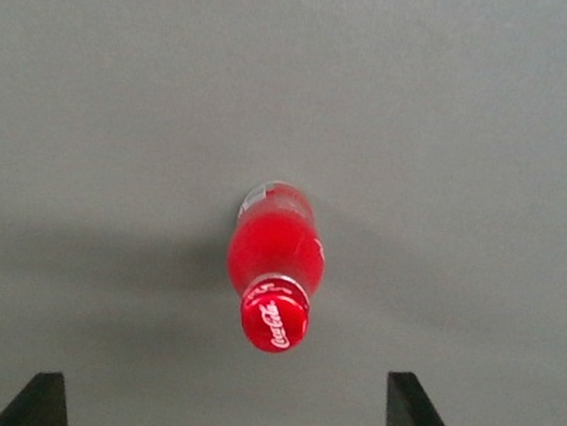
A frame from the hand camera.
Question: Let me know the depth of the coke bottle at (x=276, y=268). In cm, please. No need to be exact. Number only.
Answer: 24

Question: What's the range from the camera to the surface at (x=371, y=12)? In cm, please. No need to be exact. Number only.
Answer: 36

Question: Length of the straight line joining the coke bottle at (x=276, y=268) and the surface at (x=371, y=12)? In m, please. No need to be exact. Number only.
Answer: 0.21

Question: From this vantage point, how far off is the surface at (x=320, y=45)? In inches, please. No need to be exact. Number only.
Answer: 14

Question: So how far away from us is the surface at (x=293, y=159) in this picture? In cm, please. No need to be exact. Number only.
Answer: 38

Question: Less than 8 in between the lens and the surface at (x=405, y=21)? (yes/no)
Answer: no

